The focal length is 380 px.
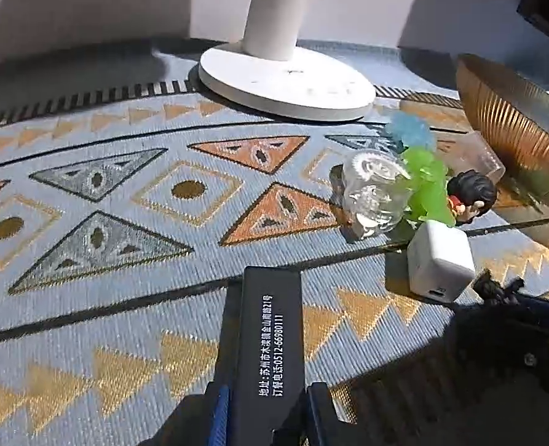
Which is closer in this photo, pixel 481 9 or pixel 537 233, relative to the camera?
pixel 537 233

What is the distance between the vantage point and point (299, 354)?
123mm

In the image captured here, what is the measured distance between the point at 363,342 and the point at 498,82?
0.416m

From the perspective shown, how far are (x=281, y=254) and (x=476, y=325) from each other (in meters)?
0.098

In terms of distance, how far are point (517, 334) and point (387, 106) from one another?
0.260 m

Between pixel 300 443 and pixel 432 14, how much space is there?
20.92 inches

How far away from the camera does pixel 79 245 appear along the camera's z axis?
15.8 cm

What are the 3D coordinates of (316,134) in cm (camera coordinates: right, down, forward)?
(3.0, -6.5, 27.1)

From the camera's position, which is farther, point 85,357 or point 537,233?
point 537,233

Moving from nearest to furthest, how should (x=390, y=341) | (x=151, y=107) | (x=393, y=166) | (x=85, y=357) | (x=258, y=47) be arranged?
(x=85, y=357) < (x=390, y=341) < (x=393, y=166) < (x=151, y=107) < (x=258, y=47)

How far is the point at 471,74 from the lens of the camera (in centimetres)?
27.5

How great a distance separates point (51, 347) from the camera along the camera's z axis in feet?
0.392

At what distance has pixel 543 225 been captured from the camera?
0.869 ft

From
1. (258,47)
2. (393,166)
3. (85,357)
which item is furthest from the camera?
(258,47)

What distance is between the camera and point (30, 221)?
0.535ft

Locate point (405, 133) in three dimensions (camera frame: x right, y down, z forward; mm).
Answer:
(102, -74, 282)

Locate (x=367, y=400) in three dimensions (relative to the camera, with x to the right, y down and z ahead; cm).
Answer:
(3.6, 6.6, 12.9)

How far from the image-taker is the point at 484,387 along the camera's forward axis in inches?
5.56

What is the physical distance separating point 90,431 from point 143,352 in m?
0.036

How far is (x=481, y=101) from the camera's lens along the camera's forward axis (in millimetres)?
270

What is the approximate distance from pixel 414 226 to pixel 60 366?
194 millimetres

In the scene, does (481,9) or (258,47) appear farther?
(481,9)

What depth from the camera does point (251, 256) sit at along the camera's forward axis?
0.562ft
